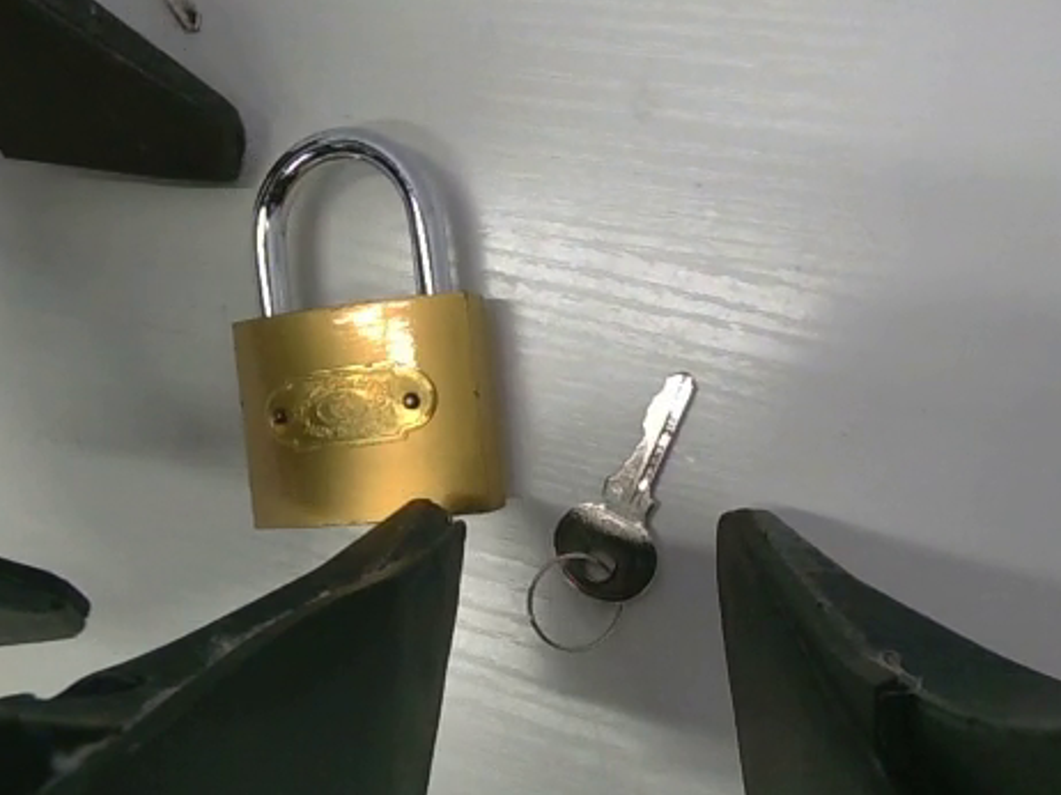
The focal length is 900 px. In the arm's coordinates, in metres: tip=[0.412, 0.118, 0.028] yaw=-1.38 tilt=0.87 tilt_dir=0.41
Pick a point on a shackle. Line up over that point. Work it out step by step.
Shackle: pixel (334, 143)
Spot straight below the gripper: (609, 510)
Gap right in the image: about -0.051 m
Gap up in the image: about 0.068 m
Image right, in the arm's axes = (cos(yaw), sin(yaw)) = (cos(-1.38), sin(-1.38)) = (0.190, -0.982)
Image up, in the arm's axes = (-sin(yaw), cos(yaw)) = (0.982, 0.190)
Move = gap right * image right + gap up * image up = -0.051 * (0.190, -0.982) + 0.068 * (0.982, 0.190) = (0.057, 0.063) m
New position = tip + move = (0.412, 0.118) + (0.057, 0.063) = (0.469, 0.181) m
Distance to move = sqrt(0.057^2 + 0.063^2) = 0.085 m
Lined up already (within 0.02 m)? 0.085 >= 0.02, so no
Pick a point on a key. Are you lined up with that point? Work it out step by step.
Key: pixel (609, 531)
Spot straight below the gripper: (609, 510)
Gap right in the image: about 0.000 m
Gap up in the image: about -0.004 m
Image right, in the arm's axes = (cos(yaw), sin(yaw)) = (cos(-1.38), sin(-1.38)) = (0.190, -0.982)
Image up, in the arm's axes = (-sin(yaw), cos(yaw)) = (0.982, 0.190)
Move = gap right * image right + gap up * image up = 0.000 * (0.190, -0.982) + (-0.004) * (0.982, 0.190) = (-0.004, -0.001) m
New position = tip + move = (0.412, 0.118) + (-0.004, -0.001) = (0.408, 0.117) m
Distance to move = sqrt((-0.004)^2 + (-0.001)^2) = 0.004 m
Lined up (within 0.02 m)? 0.004 < 0.02, so yes
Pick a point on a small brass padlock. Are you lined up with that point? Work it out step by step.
Small brass padlock: pixel (368, 396)
Spot straight below the gripper: (609, 510)
Gap right in the image: about -0.041 m
Gap up in the image: about 0.021 m
Image right, in the arm's axes = (cos(yaw), sin(yaw)) = (cos(-1.38), sin(-1.38)) = (0.190, -0.982)
Image up, in the arm's axes = (-sin(yaw), cos(yaw)) = (0.982, 0.190)
Move = gap right * image right + gap up * image up = -0.041 * (0.190, -0.982) + 0.021 * (0.982, 0.190) = (0.013, 0.044) m
New position = tip + move = (0.412, 0.118) + (0.013, 0.044) = (0.425, 0.162) m
Distance to move = sqrt(0.013^2 + 0.044^2) = 0.046 m
Lined up (within 0.02 m)? 0.046 >= 0.02, so no
